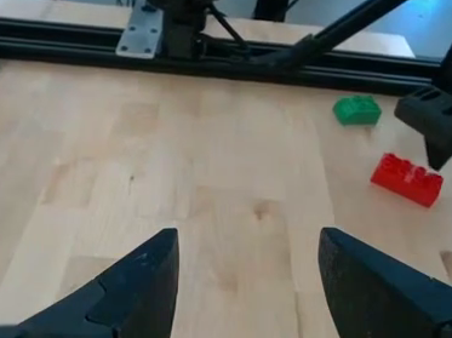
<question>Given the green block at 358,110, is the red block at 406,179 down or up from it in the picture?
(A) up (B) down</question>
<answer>B</answer>
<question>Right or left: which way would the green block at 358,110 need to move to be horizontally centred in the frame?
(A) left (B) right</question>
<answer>A</answer>
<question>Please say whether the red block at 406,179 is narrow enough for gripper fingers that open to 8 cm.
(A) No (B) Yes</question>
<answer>B</answer>
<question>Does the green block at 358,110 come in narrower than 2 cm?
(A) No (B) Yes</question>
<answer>A</answer>
